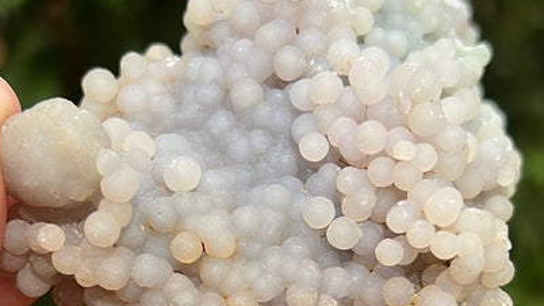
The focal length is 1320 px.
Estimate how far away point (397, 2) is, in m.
0.182
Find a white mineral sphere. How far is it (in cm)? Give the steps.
Position in the image: (52, 155)
Edges: (30, 205), (72, 103)
Size in pixels = √((72 - 30)² + (205 - 103)²) = 110 px
Real size ≈ 1.3 cm
Depth = focal length · real size / size in pixels = 1320 · 1.3 / 110 = 15.6 cm
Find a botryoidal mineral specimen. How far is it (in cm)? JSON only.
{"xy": [276, 188], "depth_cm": 16.5}
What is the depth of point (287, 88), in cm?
17.3
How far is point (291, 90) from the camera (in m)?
0.171
